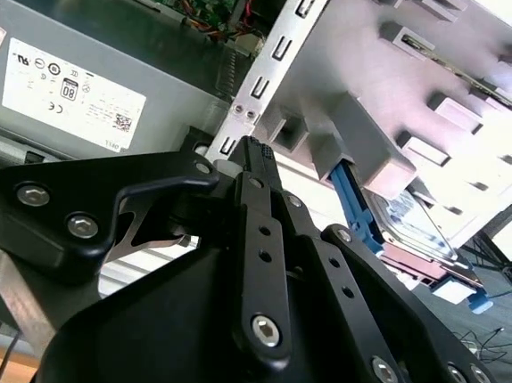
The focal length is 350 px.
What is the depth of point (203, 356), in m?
0.062
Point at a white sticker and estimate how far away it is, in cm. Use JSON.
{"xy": [49, 89], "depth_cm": 20.1}
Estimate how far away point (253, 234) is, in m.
0.089
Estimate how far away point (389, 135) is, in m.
0.368
